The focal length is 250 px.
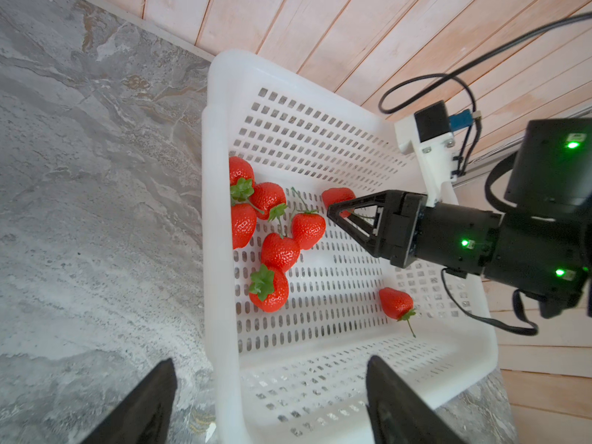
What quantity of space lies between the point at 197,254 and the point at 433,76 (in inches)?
17.12

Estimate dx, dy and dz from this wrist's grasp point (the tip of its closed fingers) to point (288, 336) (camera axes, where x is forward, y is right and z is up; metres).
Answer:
(0.170, 0.001, -0.062)

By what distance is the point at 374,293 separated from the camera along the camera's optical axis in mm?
364

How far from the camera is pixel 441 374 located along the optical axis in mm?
242

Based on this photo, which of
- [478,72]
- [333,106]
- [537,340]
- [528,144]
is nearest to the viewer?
[528,144]

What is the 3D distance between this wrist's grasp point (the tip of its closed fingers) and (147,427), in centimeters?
4.3

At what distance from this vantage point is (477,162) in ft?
2.228

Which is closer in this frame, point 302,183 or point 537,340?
point 302,183

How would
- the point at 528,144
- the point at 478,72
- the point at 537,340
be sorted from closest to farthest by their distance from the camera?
the point at 528,144
the point at 478,72
the point at 537,340

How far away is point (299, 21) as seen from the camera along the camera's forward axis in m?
0.318

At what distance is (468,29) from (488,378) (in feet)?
1.813

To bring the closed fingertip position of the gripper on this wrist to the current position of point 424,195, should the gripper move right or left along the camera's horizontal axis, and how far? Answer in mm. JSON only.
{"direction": "right", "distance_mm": 123}

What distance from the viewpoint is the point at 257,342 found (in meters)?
0.240

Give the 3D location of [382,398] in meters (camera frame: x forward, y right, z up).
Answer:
(0.083, 0.027, -0.054)

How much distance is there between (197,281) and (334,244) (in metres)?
0.186

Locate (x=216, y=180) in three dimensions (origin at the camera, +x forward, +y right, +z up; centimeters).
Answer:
(15.1, -5.0, 2.4)

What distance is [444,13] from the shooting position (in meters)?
0.348

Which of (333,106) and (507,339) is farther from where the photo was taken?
(507,339)

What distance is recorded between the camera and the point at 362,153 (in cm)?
31.5

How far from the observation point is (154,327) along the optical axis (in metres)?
0.190

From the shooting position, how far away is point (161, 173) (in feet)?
0.749

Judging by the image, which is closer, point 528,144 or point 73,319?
point 73,319

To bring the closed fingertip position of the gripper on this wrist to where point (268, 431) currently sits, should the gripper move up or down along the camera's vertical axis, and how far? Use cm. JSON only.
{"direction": "down", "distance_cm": 6.4}

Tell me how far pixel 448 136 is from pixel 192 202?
0.246 meters

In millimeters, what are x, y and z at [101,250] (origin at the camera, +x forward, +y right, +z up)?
(181, -155, -21)

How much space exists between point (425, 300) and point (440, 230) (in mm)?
147

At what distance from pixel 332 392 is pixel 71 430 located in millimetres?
183
